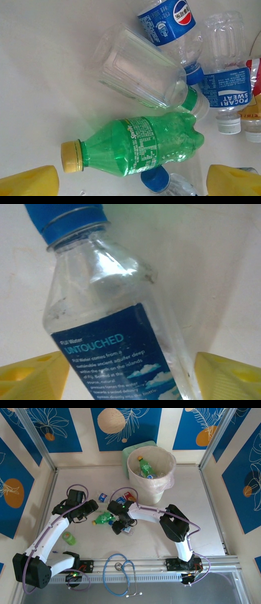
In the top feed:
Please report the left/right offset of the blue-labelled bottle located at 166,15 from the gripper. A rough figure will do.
right by 38 millimeters
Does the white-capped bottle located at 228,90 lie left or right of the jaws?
right
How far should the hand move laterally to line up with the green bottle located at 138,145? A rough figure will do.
right by 8 millimeters
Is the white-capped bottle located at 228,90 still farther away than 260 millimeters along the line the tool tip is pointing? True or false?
false
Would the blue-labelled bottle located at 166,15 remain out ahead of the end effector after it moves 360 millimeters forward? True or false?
false
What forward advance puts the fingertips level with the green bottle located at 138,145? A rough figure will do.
about 89 millimeters
